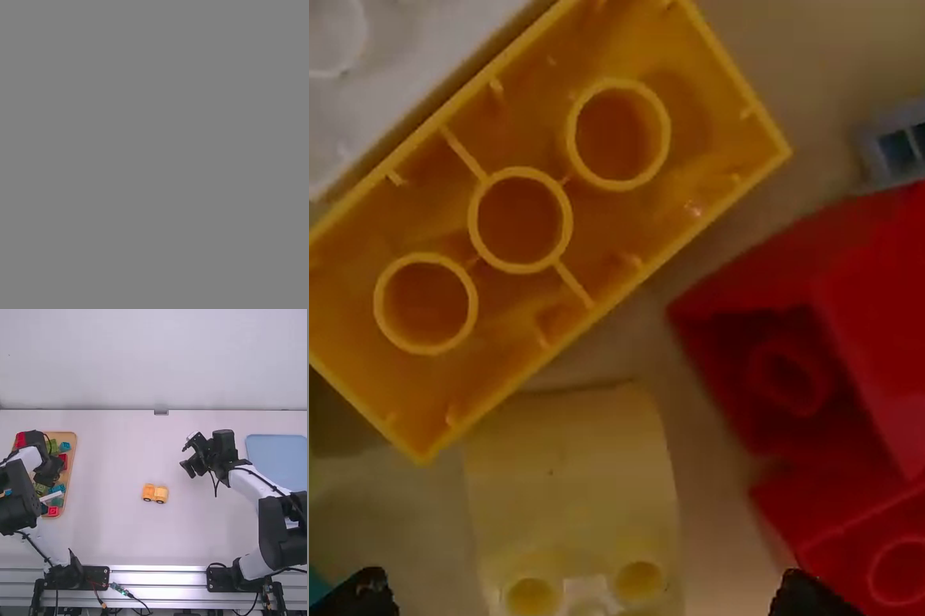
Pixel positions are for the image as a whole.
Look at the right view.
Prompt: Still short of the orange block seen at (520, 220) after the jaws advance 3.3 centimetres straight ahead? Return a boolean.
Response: false

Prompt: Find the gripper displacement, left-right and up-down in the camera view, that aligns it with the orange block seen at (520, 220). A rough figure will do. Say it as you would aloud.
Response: left one centimetre, up six centimetres

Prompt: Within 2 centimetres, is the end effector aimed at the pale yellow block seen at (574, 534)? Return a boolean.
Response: true

